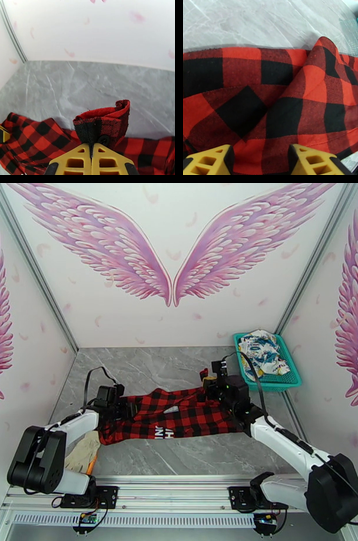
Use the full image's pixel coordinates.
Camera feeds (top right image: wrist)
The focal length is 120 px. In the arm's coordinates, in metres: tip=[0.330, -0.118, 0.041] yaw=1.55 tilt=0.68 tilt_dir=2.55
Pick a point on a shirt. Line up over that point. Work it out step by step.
Shirt: at (265, 101)
Where the gripper would land: (259, 145)
Error right in the image ~ 0.011 m
Error up in the image ~ 0.040 m
Image right, in the arm's axes = (cos(yaw), sin(yaw)) = (cos(1.55), sin(1.55)) = (0.021, 1.000)
Image up, in the arm's axes = (-sin(yaw), cos(yaw)) = (-1.000, 0.021)
Move = error right * image right + error up * image up = 0.011 * (0.021, 1.000) + 0.040 * (-1.000, 0.021) = (-0.040, 0.012) m
Target = tip + move = (0.330, -0.118) + (-0.040, 0.012) = (0.290, -0.106) m
Length of the move = sqrt((-0.040)**2 + 0.012**2) = 0.042 m
Lined up to begin with (within 0.02 m)? 0.042 >= 0.02, so no
